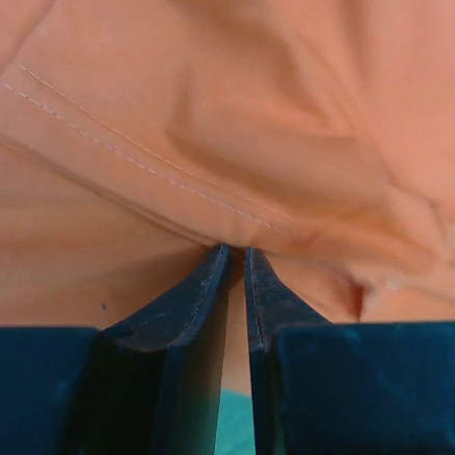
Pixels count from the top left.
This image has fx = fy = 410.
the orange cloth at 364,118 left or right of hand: right
